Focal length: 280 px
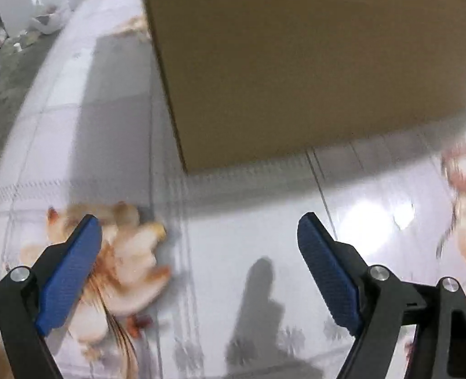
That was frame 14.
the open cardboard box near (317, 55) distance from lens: 0.106 m
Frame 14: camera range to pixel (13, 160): 0.166 m
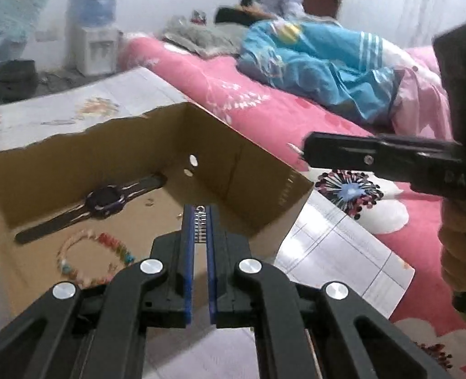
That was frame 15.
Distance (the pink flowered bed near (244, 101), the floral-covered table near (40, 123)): 0.451 m
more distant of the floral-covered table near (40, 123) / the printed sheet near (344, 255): the floral-covered table
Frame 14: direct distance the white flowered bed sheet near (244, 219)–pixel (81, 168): 0.111 m
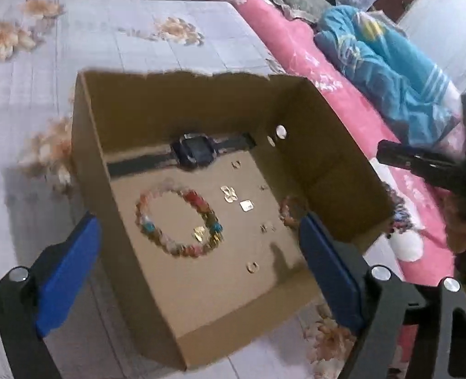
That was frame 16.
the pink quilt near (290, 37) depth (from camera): 0.611 m
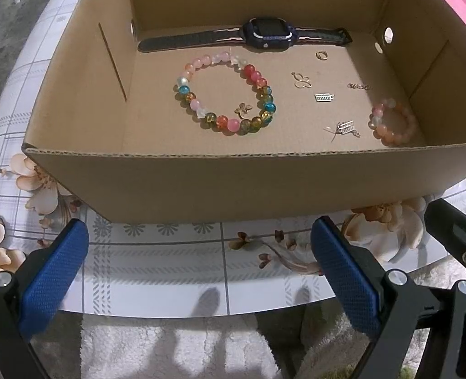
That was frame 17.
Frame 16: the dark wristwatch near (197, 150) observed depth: 0.325 m
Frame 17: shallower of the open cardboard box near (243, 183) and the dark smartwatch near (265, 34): the open cardboard box
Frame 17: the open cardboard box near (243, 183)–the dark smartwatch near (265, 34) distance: 0.198 m
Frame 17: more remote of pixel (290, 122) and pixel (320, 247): pixel (290, 122)
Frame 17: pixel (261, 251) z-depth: 0.191 m
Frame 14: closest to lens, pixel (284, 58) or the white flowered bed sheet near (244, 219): pixel (284, 58)
